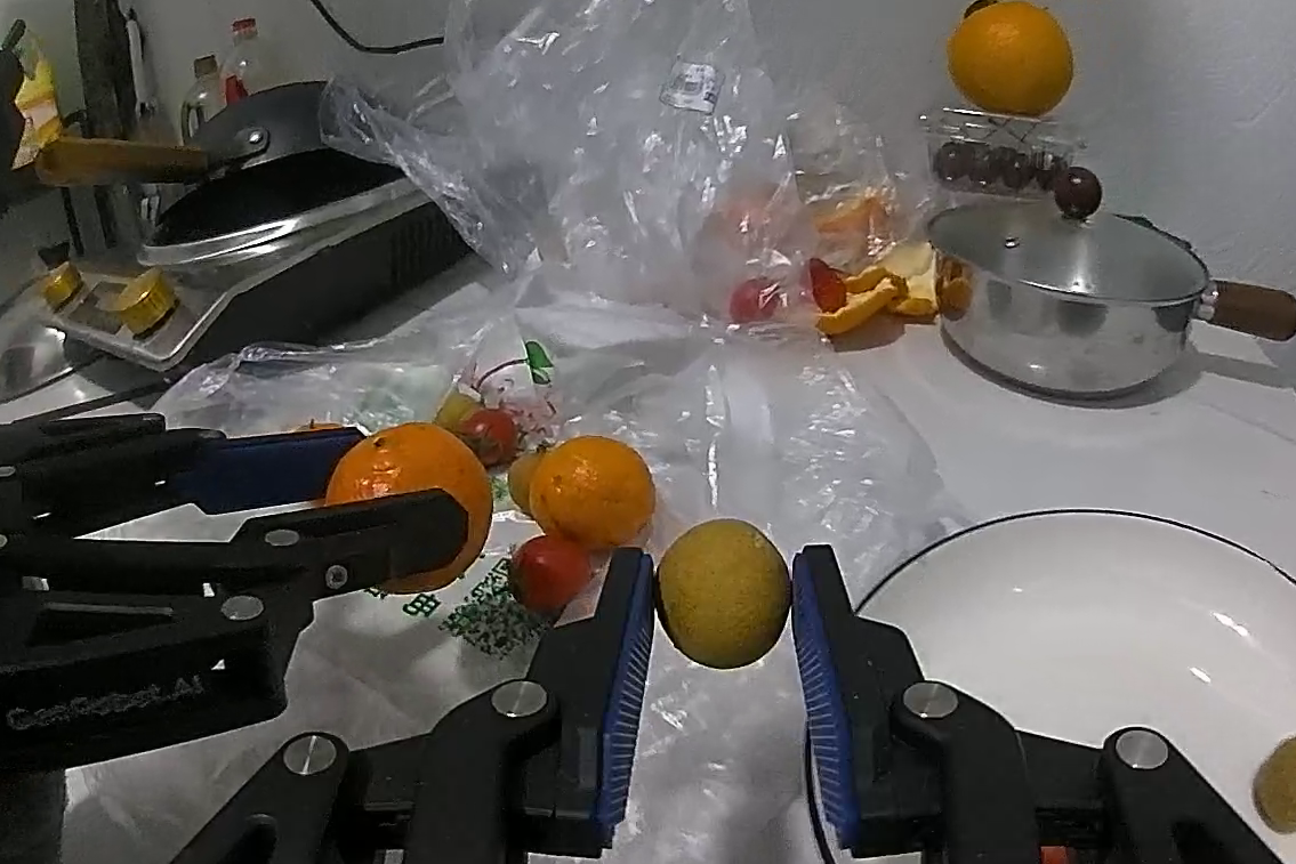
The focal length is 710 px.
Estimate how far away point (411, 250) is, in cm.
48.3
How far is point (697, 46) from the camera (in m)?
0.374
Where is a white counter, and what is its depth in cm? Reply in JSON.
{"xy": [1246, 435], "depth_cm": 29.4}
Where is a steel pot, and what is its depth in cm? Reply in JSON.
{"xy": [1069, 309], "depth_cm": 30.5}
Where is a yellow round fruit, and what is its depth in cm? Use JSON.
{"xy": [723, 595], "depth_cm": 10.9}
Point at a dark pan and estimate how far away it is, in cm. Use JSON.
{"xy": [287, 207], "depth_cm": 42.7}
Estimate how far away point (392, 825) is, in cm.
6.1
